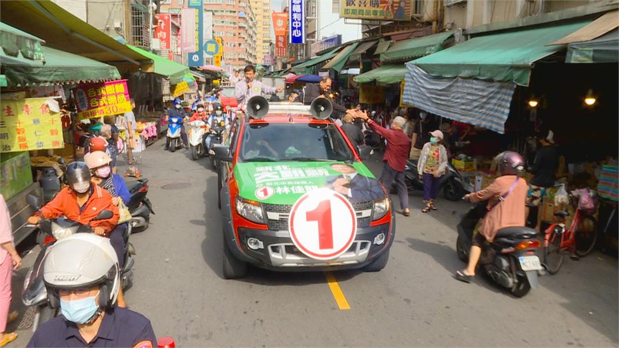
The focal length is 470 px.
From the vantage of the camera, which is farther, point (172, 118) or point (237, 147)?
point (172, 118)

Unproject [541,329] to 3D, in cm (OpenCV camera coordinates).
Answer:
(235, 158, 474)

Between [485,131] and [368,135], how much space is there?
5.25 meters

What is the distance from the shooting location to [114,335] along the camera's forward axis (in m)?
2.34

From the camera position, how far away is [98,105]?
10.6 metres

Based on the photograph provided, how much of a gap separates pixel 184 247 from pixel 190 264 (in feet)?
2.57

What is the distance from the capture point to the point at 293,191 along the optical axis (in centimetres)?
523

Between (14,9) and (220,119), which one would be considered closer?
(14,9)

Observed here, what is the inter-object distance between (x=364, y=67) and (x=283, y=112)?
13.6 metres

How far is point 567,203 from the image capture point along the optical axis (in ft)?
24.3

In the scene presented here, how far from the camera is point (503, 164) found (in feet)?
18.2

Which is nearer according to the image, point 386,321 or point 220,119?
point 386,321

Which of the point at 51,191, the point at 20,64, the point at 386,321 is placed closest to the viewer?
the point at 386,321

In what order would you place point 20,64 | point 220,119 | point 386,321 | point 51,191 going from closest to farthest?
1. point 386,321
2. point 20,64
3. point 51,191
4. point 220,119

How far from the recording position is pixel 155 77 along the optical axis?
80.4ft

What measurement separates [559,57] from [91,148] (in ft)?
25.6

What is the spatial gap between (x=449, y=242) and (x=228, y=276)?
12.5 feet

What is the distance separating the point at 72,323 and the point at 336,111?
415 inches

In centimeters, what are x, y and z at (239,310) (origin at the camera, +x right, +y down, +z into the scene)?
(-75, 146, 500)

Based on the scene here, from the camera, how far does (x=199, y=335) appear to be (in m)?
4.50

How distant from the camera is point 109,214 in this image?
14.3ft

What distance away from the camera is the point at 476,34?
40.8 feet

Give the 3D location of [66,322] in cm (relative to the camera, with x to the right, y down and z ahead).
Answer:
(-122, 75, 235)
